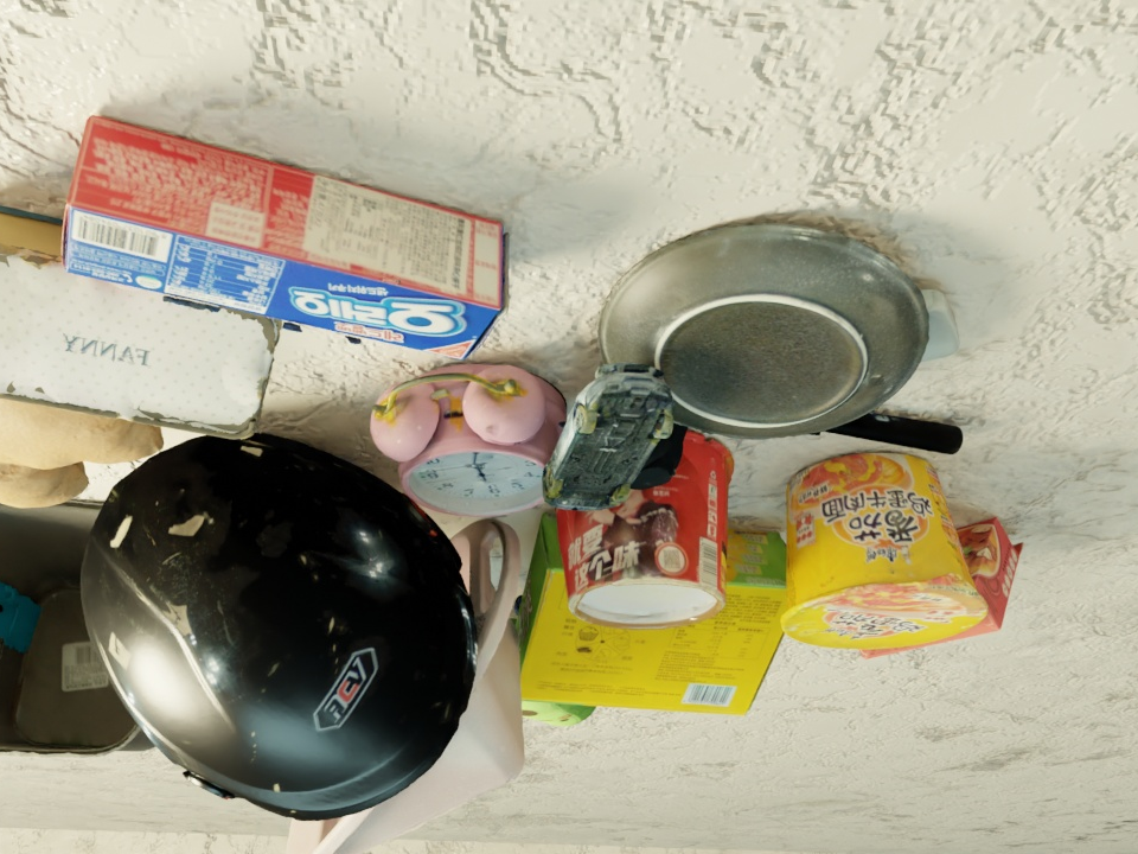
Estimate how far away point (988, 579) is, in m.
0.852
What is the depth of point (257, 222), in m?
0.501
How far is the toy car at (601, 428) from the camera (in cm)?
64.3
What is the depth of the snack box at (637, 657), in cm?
90.5
